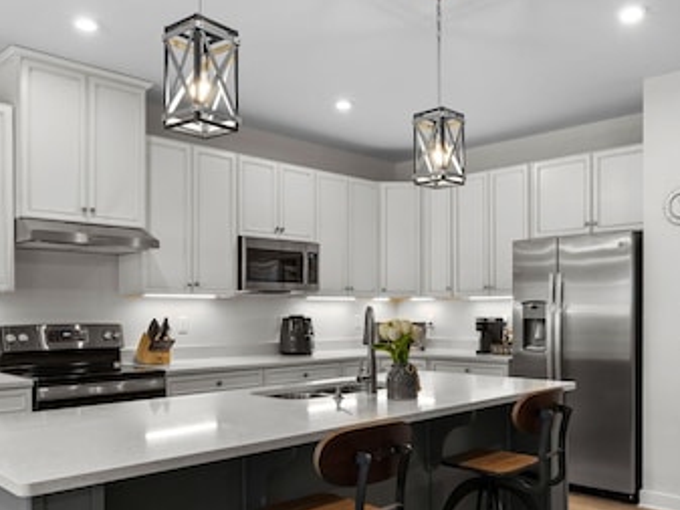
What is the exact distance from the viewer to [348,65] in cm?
430

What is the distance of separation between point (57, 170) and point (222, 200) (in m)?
1.24

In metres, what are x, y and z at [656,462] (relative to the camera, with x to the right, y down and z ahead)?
(2.04, 1.34, 4.20)

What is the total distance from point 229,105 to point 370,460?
3.84 feet

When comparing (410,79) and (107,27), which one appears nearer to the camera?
(107,27)

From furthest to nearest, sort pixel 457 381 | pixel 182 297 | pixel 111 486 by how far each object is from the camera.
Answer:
pixel 182 297 → pixel 457 381 → pixel 111 486

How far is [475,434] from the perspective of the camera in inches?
123

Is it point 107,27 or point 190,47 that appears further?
point 107,27

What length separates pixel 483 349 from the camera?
19.0 ft

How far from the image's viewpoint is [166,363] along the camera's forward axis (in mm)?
4633

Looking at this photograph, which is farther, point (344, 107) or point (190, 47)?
point (344, 107)

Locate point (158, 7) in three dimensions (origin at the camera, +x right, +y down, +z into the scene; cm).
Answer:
(-89, -121, 353)

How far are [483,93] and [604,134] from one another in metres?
1.25

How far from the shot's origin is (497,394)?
292 cm

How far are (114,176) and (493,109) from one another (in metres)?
2.74

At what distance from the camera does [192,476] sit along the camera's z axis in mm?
2030

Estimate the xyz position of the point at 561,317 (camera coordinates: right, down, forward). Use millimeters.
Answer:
(1565, 446, 4704)

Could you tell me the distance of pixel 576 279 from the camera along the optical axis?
184 inches

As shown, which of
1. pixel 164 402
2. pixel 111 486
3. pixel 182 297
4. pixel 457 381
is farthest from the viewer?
pixel 182 297

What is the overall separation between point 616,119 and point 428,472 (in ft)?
11.8

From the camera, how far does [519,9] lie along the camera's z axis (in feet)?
11.4

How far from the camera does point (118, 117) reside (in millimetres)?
4402

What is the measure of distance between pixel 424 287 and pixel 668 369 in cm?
237
